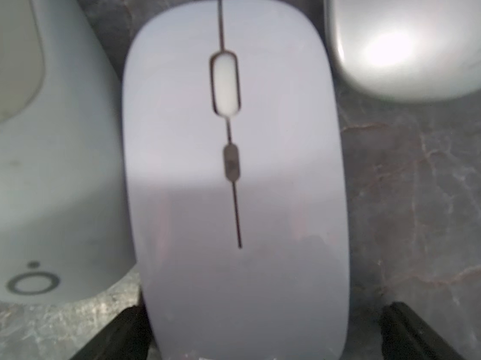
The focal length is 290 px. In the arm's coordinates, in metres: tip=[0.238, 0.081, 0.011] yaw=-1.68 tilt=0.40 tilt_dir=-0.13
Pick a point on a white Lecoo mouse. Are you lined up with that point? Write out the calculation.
White Lecoo mouse: at (232, 129)
Spot straight below the gripper: (266, 329)
Gap right in the image ≈ -0.010 m
Gap up in the image ≈ 0.060 m
Image right, in the arm's axes = (cos(yaw), sin(yaw)) = (cos(-1.68), sin(-1.68)) = (-0.109, -0.994)
Image up, in the arm's axes = (-sin(yaw), cos(yaw)) = (0.994, -0.109)
Move = gap right × image right + gap up × image up = -0.010 × (-0.109, -0.994) + 0.060 × (0.994, -0.109) = (0.061, 0.003) m
Target = tip + move = (0.238, 0.081) + (0.061, 0.003) = (0.299, 0.084) m
Distance to move = √(0.061² + 0.003²) = 0.061 m
Lined up (within 0.02 m)? 0.061 ≥ 0.02, so no
